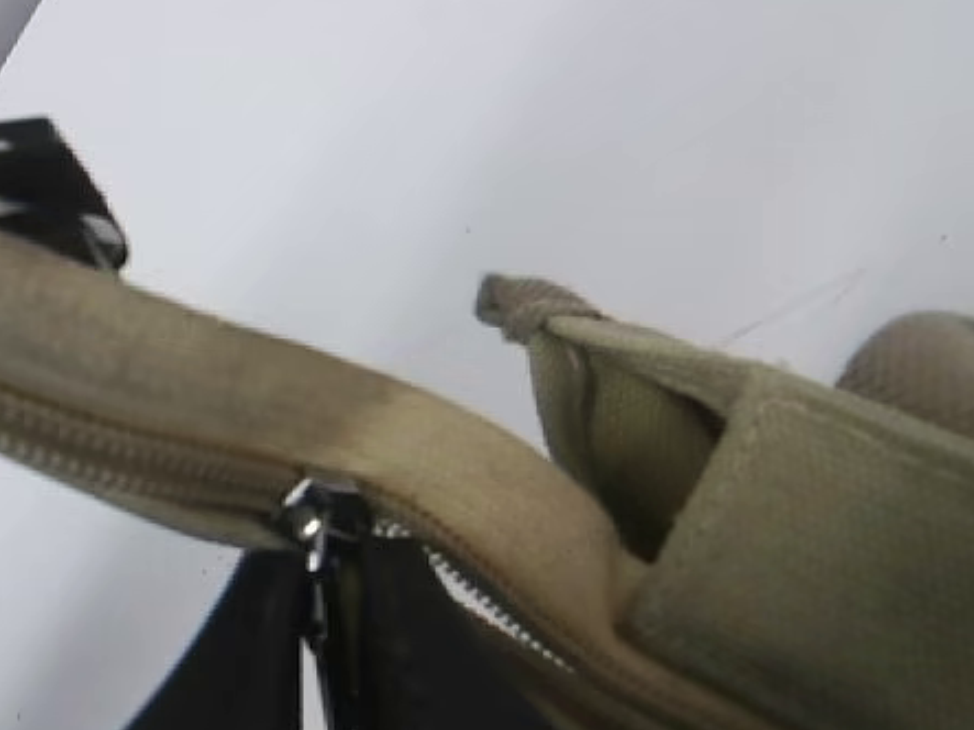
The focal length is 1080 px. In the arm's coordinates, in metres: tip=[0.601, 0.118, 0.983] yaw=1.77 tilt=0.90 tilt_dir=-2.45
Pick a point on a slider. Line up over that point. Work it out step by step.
Slider: at (308, 517)
Spot straight below the gripper: (723, 715)
Offset right in the image ≈ 0.004 m
Offset up in the image ≈ 0.009 m
Image right, in the arm's axes = (cos(yaw), sin(yaw)) = (cos(1.77), sin(1.77)) = (-0.198, 0.980)
Image up, in the arm's axes = (-sin(yaw), cos(yaw)) = (-0.980, -0.198)
Move = offset right · image right + offset up · image up = 0.004 · (-0.198, 0.980) + 0.009 · (-0.980, -0.198) = (-0.010, 0.002) m
New position = tip + move = (0.601, 0.118) + (-0.010, 0.002) = (0.591, 0.120) m
Length of the move = √((-0.010)² + 0.002²) = 0.010 m
Lined up before moving (within 0.02 m)? 0.010 < 0.02, so yes
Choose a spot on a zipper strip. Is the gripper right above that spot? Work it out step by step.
Zipper strip: at (80, 388)
Spot straight below the gripper: (723, 715)
Offset right in the image ≈ -0.009 m
Offset up in the image ≈ 0.020 m
Image right, in the arm's axes = (cos(yaw), sin(yaw)) = (cos(1.77), sin(1.77)) = (-0.198, 0.980)
Image up, in the arm's axes = (-sin(yaw), cos(yaw)) = (-0.980, -0.198)
Move = offset right · image right + offset up · image up = -0.009 · (-0.198, 0.980) + 0.020 · (-0.980, -0.198) = (-0.018, -0.013) m
New position = tip + move = (0.601, 0.118) + (-0.018, -0.013) = (0.583, 0.105) m
Length of the move = √((-0.018)² + (-0.013)²) = 0.022 m
Lined up (within 0.02 m)? 0.022 ≥ 0.02, so no
